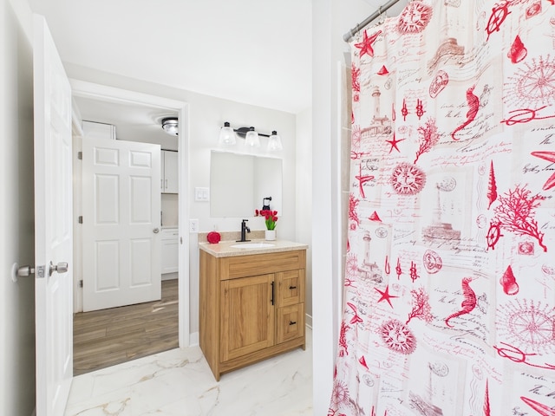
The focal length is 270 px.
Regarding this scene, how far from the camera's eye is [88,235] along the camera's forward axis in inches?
117

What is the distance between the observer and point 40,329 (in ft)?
3.48

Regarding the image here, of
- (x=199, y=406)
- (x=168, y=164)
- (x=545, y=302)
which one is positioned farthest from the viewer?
(x=168, y=164)

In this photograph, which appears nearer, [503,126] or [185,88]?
[503,126]

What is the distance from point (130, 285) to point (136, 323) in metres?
0.63

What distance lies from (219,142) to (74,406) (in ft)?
6.83

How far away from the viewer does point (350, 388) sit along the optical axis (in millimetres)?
1077

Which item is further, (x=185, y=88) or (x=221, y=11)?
(x=185, y=88)

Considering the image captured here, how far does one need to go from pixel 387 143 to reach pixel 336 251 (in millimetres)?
494

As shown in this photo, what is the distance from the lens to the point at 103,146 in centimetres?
301

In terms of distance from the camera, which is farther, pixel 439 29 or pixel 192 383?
pixel 192 383

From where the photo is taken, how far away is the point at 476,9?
2.60ft

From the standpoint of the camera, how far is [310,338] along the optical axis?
2443 mm

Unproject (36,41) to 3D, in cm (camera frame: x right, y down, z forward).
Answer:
(-95, -66, 106)

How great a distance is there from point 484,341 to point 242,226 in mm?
1965

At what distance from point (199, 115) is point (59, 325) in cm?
179

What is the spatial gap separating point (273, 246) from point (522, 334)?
162 centimetres

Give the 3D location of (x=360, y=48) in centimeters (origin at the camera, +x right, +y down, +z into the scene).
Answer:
(34, -65, 110)

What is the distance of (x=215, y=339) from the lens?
1851 millimetres

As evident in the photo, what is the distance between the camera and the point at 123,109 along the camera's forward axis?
2771 millimetres

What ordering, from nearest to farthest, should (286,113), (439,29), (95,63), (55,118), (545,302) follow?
(545,302) < (439,29) < (55,118) < (95,63) < (286,113)

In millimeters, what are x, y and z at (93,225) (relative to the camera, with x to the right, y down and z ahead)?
(-2051, 198, 2984)

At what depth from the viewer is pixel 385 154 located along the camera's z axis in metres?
1.00
